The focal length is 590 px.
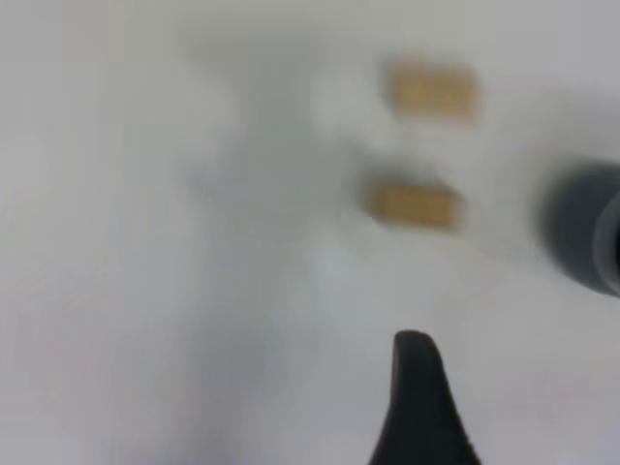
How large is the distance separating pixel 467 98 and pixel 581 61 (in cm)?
9.2

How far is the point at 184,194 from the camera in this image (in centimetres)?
47.5

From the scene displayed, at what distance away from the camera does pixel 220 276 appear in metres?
0.488

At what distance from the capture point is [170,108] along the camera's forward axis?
46.3cm

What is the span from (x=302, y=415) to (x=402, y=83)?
28.4cm

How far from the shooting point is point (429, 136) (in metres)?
0.471

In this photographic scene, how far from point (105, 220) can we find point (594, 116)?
39.5cm

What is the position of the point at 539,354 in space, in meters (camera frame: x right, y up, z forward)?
(0.185, -0.096, 0.499)

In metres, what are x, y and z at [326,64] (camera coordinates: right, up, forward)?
(0.008, 0.136, 0.459)

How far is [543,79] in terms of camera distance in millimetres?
465

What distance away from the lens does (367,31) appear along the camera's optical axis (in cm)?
45.6

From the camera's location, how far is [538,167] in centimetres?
47.5

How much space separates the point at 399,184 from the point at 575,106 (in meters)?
0.149

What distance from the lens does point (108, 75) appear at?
0.457 metres

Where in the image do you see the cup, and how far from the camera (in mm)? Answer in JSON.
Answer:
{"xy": [585, 238], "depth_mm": 455}
